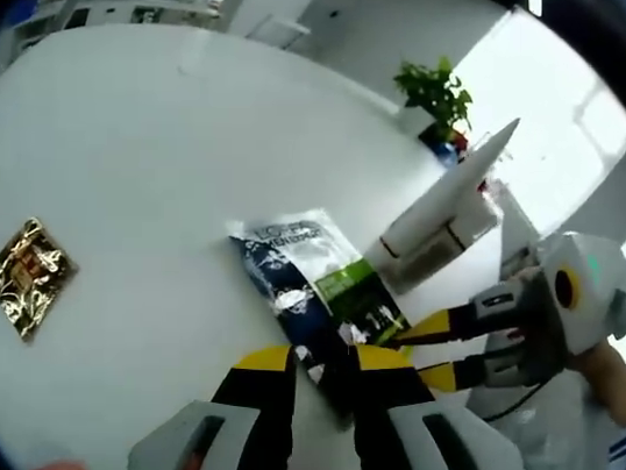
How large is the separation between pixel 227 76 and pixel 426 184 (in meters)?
0.491

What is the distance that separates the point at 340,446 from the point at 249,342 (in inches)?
3.51

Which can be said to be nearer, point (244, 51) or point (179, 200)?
point (179, 200)

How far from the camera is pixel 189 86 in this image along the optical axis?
277mm

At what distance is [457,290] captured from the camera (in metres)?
0.303

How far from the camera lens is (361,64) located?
2.269 meters

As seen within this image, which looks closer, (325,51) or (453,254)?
(453,254)

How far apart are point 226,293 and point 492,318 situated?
0.623 feet

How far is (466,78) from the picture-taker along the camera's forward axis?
1.697m

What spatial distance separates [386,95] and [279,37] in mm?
1713

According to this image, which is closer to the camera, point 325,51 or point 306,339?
point 306,339

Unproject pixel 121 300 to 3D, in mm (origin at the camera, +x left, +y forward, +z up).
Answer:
(107, 104, -36)

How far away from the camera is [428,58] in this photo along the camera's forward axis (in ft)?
6.040

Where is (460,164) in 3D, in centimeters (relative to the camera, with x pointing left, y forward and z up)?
(-10.5, 14.9, 5.1)

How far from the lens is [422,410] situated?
0.171 feet

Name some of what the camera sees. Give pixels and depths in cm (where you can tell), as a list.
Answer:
- gold packet [28, 275]
- white worktop [153, 164]: 16.9 cm

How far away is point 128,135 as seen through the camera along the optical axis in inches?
6.73

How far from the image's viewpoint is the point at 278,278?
16.4cm
